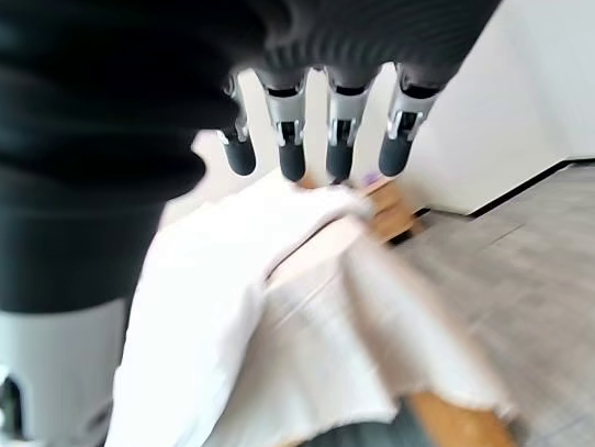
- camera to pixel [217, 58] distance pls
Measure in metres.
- 0.062 meters.
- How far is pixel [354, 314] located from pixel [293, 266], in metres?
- 0.131 meters.
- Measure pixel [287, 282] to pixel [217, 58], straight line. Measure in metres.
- 0.532 meters.
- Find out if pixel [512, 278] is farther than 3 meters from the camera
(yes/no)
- No.
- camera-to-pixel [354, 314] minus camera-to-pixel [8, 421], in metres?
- 0.498 meters.
